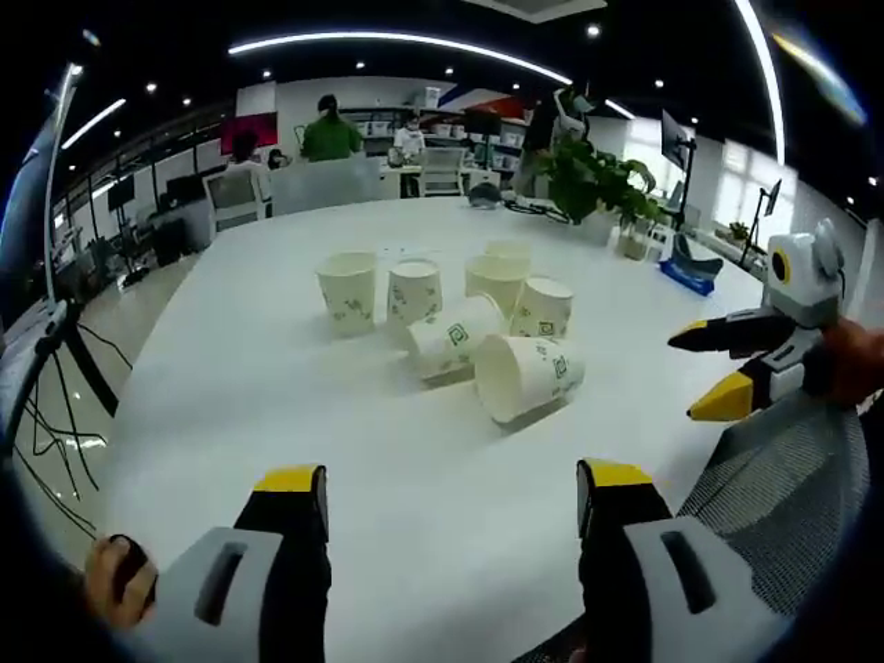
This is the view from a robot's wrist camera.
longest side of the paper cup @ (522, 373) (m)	0.095
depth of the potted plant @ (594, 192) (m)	0.670
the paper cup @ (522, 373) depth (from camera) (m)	0.215
